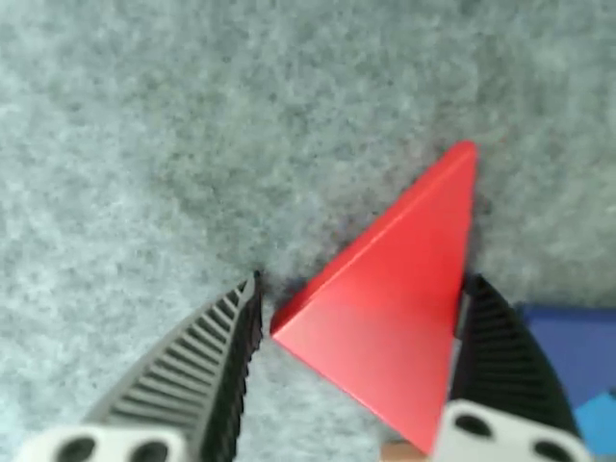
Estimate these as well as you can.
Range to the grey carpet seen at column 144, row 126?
It's 10.0cm away.
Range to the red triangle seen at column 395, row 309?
It's 10.9cm away.
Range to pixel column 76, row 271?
It's 11.4cm away.
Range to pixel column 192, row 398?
It's 8.0cm away.
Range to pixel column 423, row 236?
It's 10.2cm away.
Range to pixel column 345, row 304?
It's 10.7cm away.
